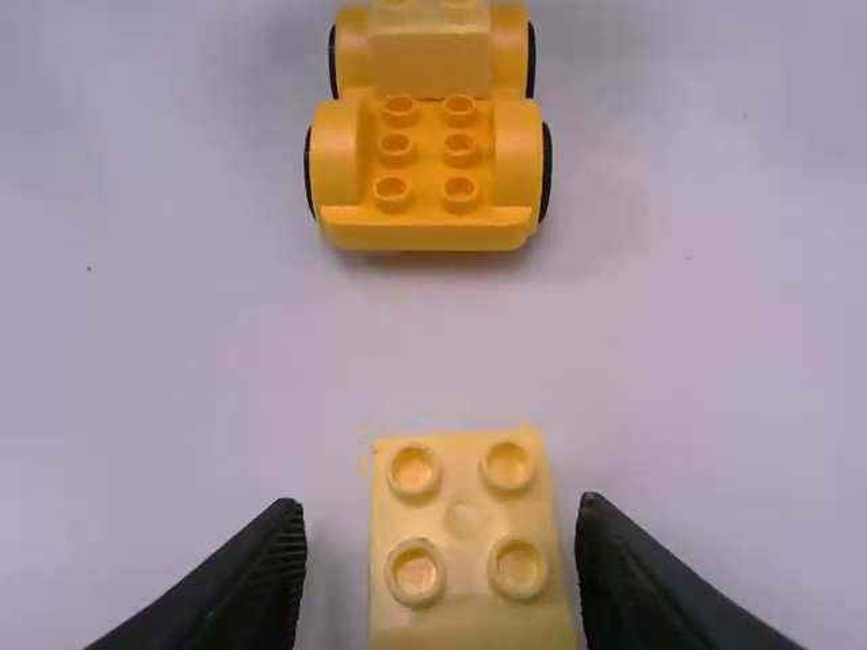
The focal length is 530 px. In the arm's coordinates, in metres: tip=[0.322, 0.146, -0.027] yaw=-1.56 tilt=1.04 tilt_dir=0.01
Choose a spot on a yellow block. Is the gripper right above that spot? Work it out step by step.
Yellow block: at (465, 542)
Spot straight below the gripper: (439, 525)
Gap right in the image ≈ 0.005 m
Gap up in the image ≈ -0.005 m
Image right, in the arm's axes = (cos(yaw), sin(yaw)) = (cos(-1.56), sin(-1.56)) = (0.011, -1.000)
Image up, in the arm's axes = (-sin(yaw), cos(yaw)) = (1.000, 0.011)
Move = gap right × image right + gap up × image up = 0.005 × (0.011, -1.000) + (-0.005) × (1.000, 0.011) = (-0.005, -0.005) m
Target = tip + move = (0.322, 0.146) + (-0.005, -0.005) = (0.317, 0.141) m
Length of the move = √((-0.005)² + (-0.005)²) = 0.007 m
Lined up (within 0.02 m)? 0.007 < 0.02, so yes
